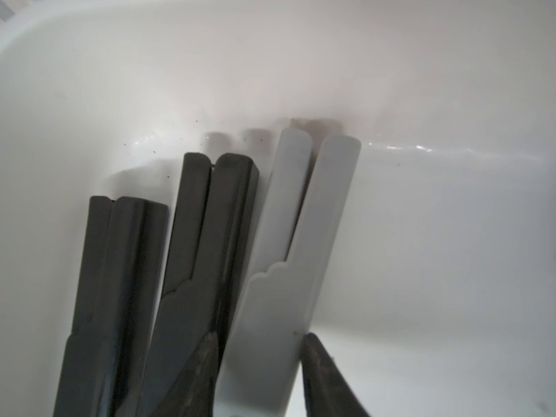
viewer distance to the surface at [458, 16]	72 mm.
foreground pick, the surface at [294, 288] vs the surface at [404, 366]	The surface at [294, 288].
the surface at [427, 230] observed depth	121 mm.
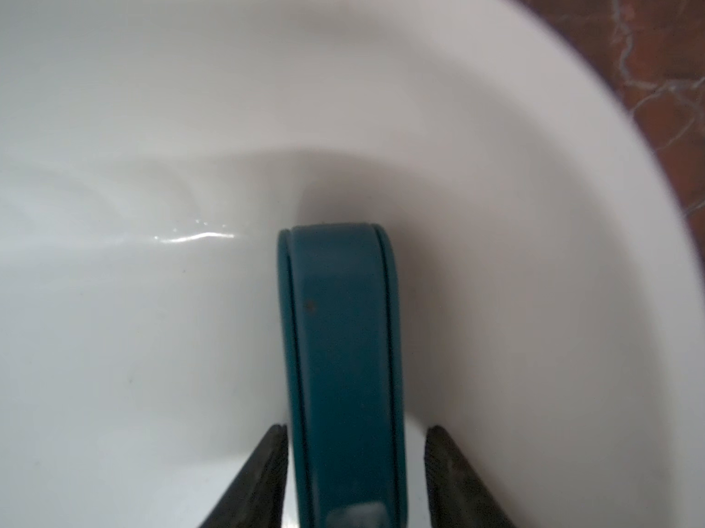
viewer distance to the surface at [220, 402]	97 mm.
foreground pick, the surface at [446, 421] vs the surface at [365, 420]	The surface at [365, 420].
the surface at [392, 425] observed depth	74 mm.
